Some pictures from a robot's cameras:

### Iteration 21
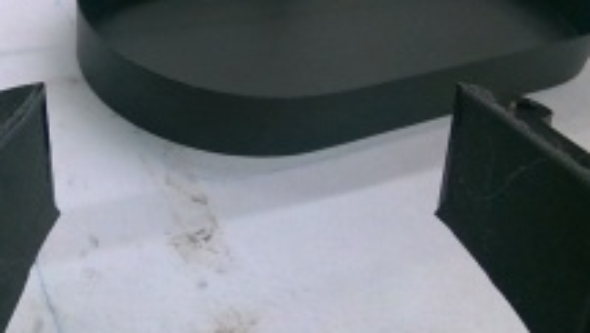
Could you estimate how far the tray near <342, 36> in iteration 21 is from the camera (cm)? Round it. around 32 cm

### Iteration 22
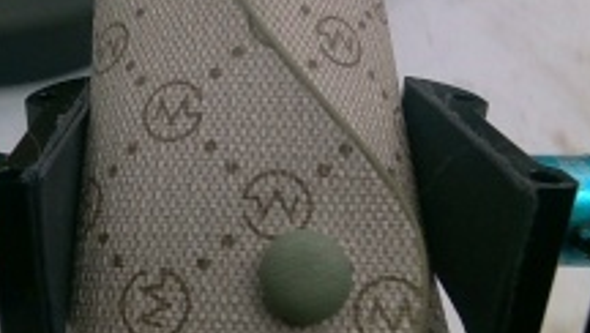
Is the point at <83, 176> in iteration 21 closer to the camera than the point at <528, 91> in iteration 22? yes
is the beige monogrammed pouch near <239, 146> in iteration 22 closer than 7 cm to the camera no
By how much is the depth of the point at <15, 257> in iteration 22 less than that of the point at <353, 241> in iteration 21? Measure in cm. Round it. 15 cm
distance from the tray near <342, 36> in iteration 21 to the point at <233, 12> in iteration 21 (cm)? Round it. around 6 cm
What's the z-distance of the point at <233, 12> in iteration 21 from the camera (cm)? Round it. around 32 cm
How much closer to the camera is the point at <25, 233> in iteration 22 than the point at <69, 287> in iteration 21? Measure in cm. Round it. 11 cm
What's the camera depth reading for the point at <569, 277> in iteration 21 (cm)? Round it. around 8 cm
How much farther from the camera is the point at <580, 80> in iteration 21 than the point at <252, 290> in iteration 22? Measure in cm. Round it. 26 cm
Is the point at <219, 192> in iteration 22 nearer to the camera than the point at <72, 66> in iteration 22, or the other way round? the point at <219, 192> in iteration 22
